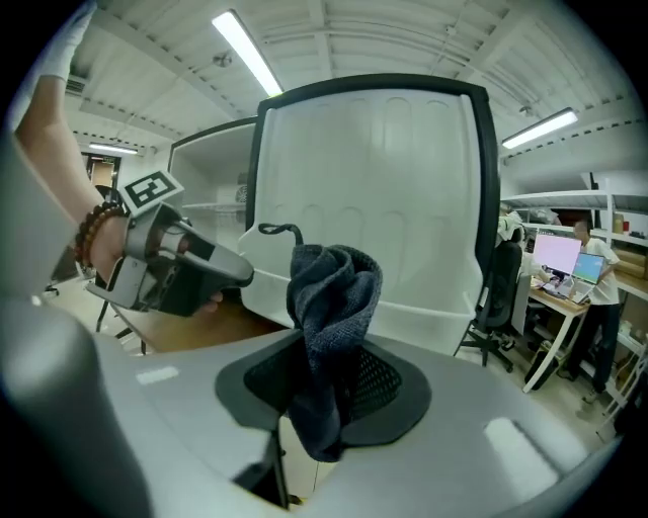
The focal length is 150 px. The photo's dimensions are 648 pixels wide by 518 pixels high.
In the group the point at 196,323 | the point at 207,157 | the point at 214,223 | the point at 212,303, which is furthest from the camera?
the point at 214,223

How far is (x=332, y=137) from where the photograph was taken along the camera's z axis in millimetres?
198

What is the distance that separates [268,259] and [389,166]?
243 mm

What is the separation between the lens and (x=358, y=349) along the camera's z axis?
0.08m

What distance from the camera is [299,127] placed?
211 millimetres

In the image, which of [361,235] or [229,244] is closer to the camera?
[361,235]

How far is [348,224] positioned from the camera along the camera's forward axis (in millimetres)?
215

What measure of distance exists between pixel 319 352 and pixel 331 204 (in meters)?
0.19

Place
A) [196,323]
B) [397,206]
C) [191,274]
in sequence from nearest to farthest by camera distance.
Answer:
[191,274], [397,206], [196,323]

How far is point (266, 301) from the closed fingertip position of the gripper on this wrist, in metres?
0.16

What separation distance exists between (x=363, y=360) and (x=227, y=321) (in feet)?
1.15

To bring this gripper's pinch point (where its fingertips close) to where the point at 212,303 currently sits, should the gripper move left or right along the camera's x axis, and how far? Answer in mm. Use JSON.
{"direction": "left", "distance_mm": 133}

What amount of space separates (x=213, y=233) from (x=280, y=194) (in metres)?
0.53

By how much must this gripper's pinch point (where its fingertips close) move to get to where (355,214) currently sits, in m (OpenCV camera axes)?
(0.049, -0.111, 0.103)

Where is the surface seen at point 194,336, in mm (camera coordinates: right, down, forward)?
(-288, 177, 250)

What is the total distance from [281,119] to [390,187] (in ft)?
0.74

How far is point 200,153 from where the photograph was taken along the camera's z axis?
0.38 meters

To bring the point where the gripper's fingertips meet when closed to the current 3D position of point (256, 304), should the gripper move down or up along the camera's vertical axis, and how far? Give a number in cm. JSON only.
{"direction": "down", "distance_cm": 3.1}

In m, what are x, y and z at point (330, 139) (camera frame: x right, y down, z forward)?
(0.007, -0.179, 0.200)

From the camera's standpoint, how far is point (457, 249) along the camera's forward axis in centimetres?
16.5

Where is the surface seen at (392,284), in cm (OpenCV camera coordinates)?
(9.4, 4.1, 20.6)

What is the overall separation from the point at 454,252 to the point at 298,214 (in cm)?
23.5

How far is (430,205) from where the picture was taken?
0.17 metres

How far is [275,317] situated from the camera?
0.760ft

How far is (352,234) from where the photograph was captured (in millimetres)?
216

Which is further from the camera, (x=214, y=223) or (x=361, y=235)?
(x=214, y=223)

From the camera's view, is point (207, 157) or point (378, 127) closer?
point (378, 127)
